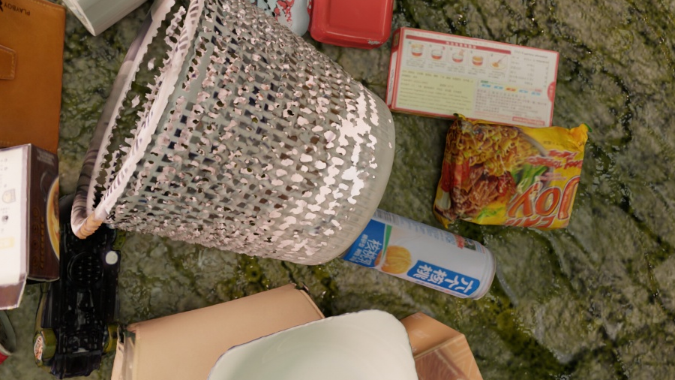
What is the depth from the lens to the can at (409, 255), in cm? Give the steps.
Edges: (359, 235), (493, 278)
Actual size across the view: about 12.6 cm
Apparent size = sqrt((493 - 359)^2 + (278 - 235)^2) = 141 px
Focal length: about 690 px
Distance from the camera = focal length * actual size / apparent size = 690 * 12.6 / 141 = 61.7 cm
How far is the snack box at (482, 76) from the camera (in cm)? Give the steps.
Edges: (388, 67), (555, 90)
Actual size across the view: about 15.7 cm
Apparent size = sqrt((555 - 388)^2 + (90 - 67)^2) = 169 px
Distance from the camera = focal length * actual size / apparent size = 690 * 15.7 / 169 = 64.1 cm
